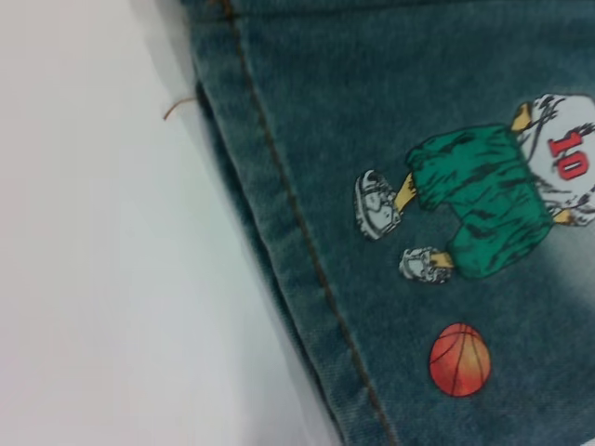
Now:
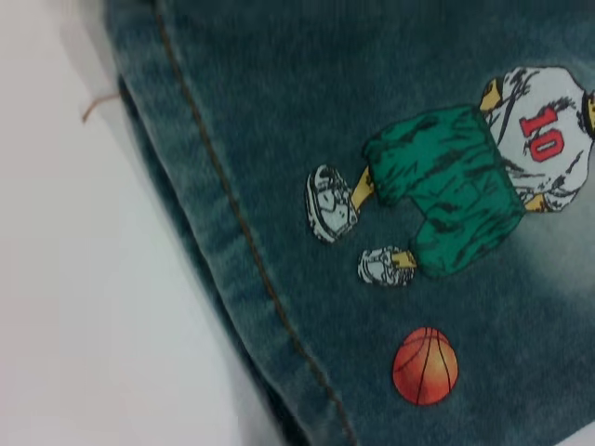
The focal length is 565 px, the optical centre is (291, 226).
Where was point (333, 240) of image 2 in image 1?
[378, 237]
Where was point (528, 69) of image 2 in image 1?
[555, 96]
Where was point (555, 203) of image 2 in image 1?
[581, 218]
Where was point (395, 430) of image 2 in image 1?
[432, 417]
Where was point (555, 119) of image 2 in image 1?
[580, 142]
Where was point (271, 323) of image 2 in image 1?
[322, 308]
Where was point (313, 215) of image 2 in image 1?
[361, 213]
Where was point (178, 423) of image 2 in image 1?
[236, 392]
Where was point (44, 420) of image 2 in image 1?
[122, 379]
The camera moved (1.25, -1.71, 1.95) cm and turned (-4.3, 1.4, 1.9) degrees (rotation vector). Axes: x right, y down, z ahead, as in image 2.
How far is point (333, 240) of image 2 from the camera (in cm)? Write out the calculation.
Match in image 1: (378, 237)
Lens distortion: small
Corrected for the turn = (378, 237) rotated by (4.3, -1.4, -1.9) degrees = (364, 192)
Disparity in y = 192 - 240 = -48 px
Pixels from centre = 192 - 226 = -34 px
Depth = (focal length · move down - pixels from centre · move ahead) / disparity = (565 · (-1.71) - (-34) · 1.95) / (-48) = (-966.15 - (-66.3)) / (-48) = -899.85 / (-48) = 18.7 cm
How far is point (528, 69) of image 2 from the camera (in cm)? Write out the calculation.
Match in image 1: (555, 96)
Lens distortion: small
Corrected for the turn = (555, 96) rotated by (4.3, -1.4, -1.9) degrees = (538, 44)
Disparity in y = 44 - 69 = -25 px
Pixels from centre = 44 - 226 = -182 px
Depth = (focal length · move down - pixels from centre · move ahead) / disparity = (565 · (-1.71) - (-182) · 1.95) / (-25) = (-966.15 - (-354.9)) / (-25) = -611.25 / (-25) = 24.4 cm
